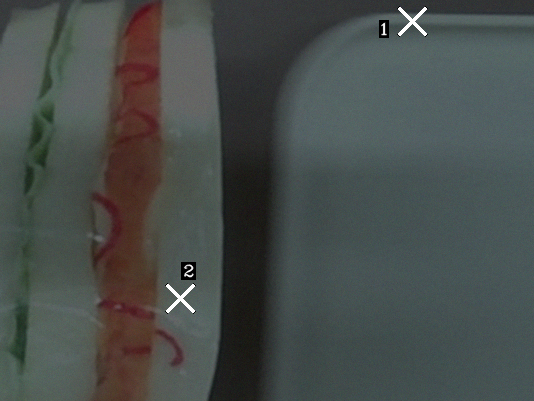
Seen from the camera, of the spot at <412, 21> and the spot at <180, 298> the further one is the spot at <412, 21>.
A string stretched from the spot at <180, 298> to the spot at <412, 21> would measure 165 mm.
